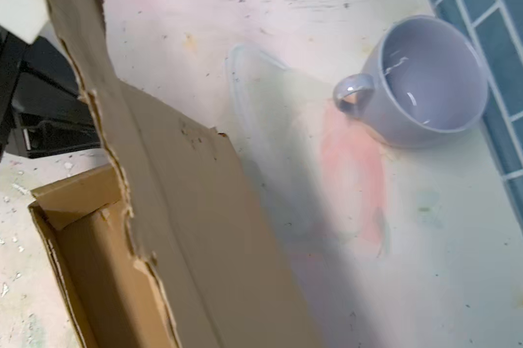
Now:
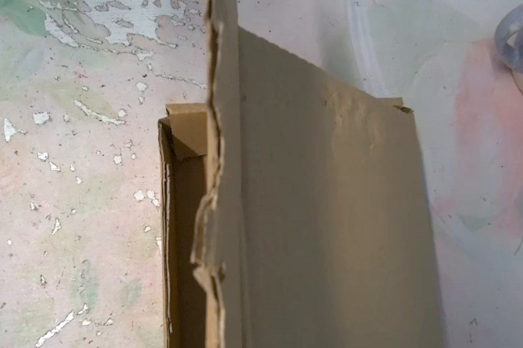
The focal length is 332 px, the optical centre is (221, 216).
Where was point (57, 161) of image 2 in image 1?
[1, 236]
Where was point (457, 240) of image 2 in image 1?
[332, 253]
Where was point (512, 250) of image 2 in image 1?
[375, 254]
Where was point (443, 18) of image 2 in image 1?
[304, 84]
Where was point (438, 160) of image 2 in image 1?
[312, 192]
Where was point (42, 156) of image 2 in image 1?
out of view
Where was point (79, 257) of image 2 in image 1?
[26, 313]
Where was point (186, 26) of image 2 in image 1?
hidden
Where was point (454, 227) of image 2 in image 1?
[329, 243]
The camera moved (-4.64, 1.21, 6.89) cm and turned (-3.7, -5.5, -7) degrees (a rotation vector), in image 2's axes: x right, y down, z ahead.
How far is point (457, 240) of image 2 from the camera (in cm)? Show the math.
In image 1: (332, 253)
Lens distortion: small
Corrected for the turn = (332, 253) rotated by (3.7, 5.5, 7) degrees = (364, 248)
Parallax in x = 364 - 457 = -93 px
Pixels from centre = 364 - 221 = 143 px
Depth = (focal length × move right - pixels from centre × move ahead) / parallax = (332 × (-4.64) - 143 × 6.89) / (-93) = (-1540.48 - 985.27) / (-93) = -2525.75 / (-93) = 27.2 cm
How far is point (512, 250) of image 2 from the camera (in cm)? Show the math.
In image 1: (375, 254)
Lens distortion: small
Corrected for the turn = (375, 254) rotated by (3.7, 5.5, 7) degrees = (409, 255)
Parallax in x = 409 - 512 = -103 px
Pixels from centre = 409 - 221 = 188 px
Depth = (focal length × move right - pixels from centre × move ahead) / parallax = (332 × (-4.64) - 188 × 6.89) / (-103) = (-1540.48 - 1295.32) / (-103) = -2835.8 / (-103) = 27.5 cm
